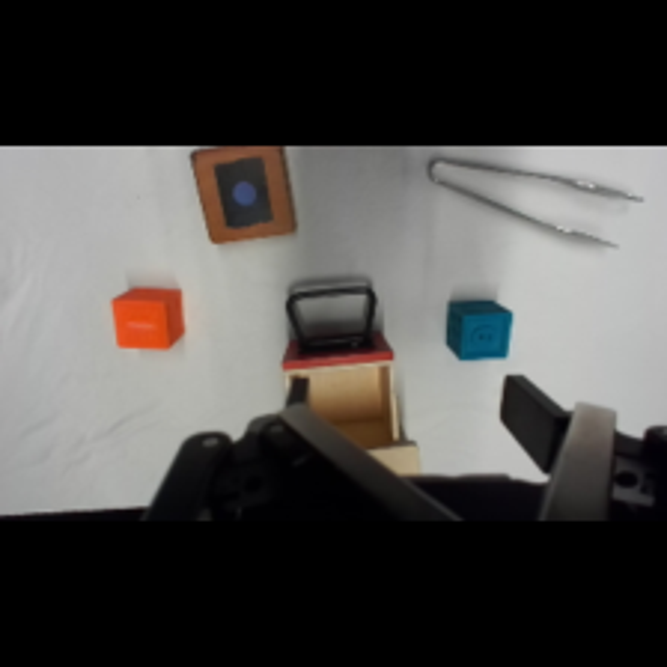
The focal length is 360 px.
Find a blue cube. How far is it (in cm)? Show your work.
Pixel: (480, 329)
Edge pixels: (448, 329), (510, 329)
Apparent size = 510 - 448 = 62 px
Real size ≈ 6.6 cm
Distance from the camera = focal length * real size / apparent size = 360 * 6.6 / 62 = 38.3 cm
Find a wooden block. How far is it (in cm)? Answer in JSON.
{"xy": [245, 195], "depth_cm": 35.7}
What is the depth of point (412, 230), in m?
0.409
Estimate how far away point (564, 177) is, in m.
0.396
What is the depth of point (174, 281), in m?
0.419
